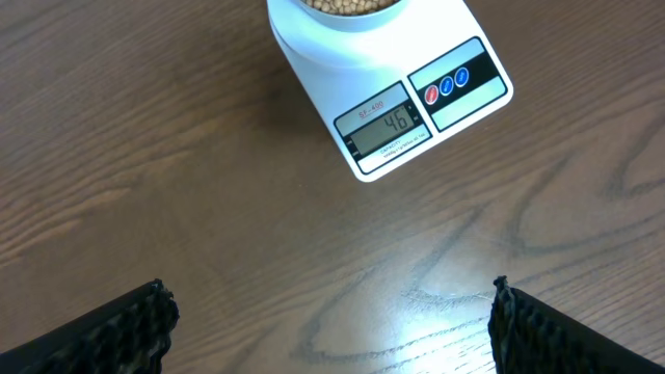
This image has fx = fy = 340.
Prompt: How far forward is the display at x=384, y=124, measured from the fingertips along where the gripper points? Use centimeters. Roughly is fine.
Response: 21 centimeters

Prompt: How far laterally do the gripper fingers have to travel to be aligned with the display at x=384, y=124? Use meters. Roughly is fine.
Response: right 0.04 meters

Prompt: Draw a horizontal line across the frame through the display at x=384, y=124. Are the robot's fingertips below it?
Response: yes

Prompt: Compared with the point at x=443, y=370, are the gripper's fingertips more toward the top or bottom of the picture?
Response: top

